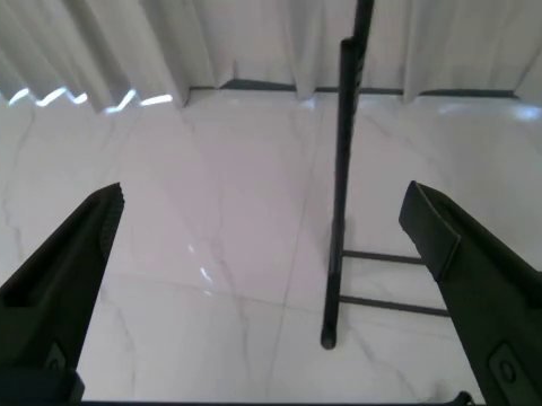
The spot at (176, 218) is how far from the camera, in m?
Answer: 1.27 metres
How far from the camera would you say the spot at (313, 27) is, in m?
Answer: 1.33 metres
In this picture, how far from the camera is the spot at (308, 88), in m?
Answer: 1.50 metres
How far from the camera would you say the spot at (165, 197) is, in m?
Answer: 1.32 metres
Can you measure the spot at (165, 197) to the spot at (343, 194), in m?
Answer: 0.78 metres
Estimate the distance that separates the spot at (313, 27) and the spot at (308, 88). Use m.
Answer: 0.24 metres
